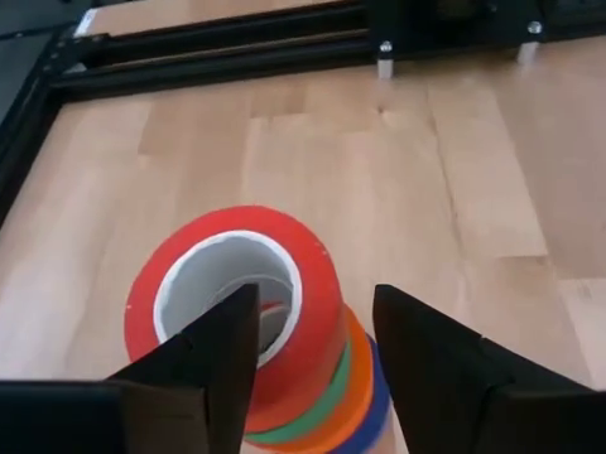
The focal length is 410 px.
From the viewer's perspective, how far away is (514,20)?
0.308 m

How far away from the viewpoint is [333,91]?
0.332m

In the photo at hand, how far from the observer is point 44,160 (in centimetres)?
33.8

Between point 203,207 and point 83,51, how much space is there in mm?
243

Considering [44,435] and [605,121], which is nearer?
[44,435]

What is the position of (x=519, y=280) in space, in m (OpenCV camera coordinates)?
(0.116, 0.029, 0.226)

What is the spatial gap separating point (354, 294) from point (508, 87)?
0.199 m

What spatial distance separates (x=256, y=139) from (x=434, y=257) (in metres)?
0.159

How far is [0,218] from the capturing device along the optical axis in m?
0.304

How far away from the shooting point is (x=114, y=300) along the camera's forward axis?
0.252 metres

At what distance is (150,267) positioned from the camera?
4.74 inches

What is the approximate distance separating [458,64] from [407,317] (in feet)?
0.983

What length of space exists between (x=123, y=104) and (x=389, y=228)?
0.889 feet

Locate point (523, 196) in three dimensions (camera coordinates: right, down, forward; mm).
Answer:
(133, -19, 254)

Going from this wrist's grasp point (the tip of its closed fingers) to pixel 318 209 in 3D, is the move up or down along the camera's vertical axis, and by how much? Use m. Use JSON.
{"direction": "up", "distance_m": 0.031}

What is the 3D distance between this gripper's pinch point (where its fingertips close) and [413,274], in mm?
139

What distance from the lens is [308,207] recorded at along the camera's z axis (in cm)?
27.2

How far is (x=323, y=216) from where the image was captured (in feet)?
0.874

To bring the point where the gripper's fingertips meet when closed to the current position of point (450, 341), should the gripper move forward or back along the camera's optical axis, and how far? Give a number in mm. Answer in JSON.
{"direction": "back", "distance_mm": 36}

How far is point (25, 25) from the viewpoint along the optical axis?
2.381 meters

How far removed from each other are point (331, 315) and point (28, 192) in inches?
12.63

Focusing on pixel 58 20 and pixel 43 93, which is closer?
pixel 43 93

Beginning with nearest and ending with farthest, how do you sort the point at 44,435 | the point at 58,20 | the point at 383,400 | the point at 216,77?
the point at 44,435 < the point at 383,400 < the point at 216,77 < the point at 58,20

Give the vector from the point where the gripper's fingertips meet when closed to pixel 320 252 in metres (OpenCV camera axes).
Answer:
(0.001, -0.013, 0.004)

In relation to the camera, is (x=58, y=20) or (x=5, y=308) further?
(x=58, y=20)

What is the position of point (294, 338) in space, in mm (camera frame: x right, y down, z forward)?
(-2, 28, 100)

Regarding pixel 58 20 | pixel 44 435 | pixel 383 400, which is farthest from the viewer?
pixel 58 20
